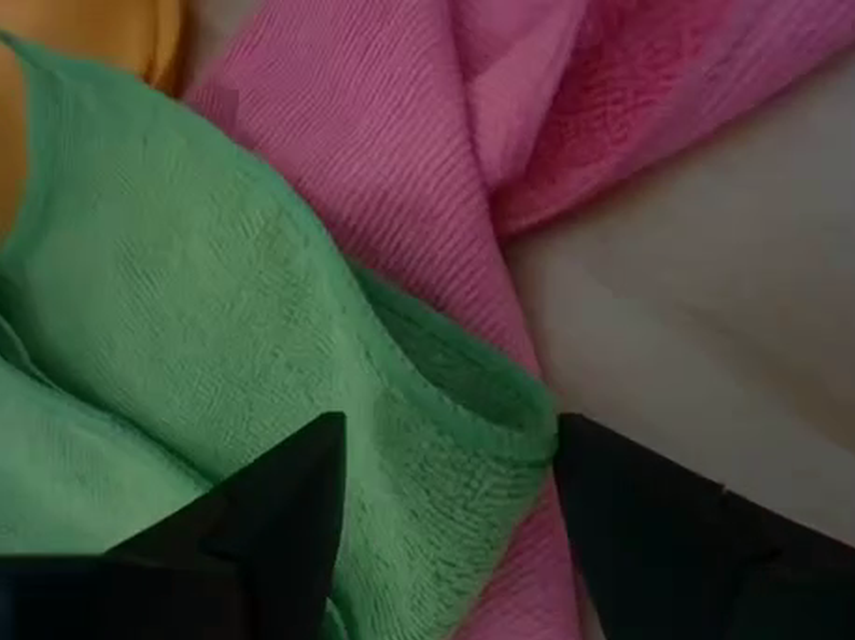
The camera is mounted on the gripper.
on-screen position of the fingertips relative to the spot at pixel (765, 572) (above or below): above
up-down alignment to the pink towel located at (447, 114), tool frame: 5.7 centimeters up
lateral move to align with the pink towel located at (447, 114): 0.2 centimeters to the left
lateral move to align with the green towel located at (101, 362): 9.6 centimeters to the left
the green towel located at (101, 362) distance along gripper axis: 5.9 centimeters
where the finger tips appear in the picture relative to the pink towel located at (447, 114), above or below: below
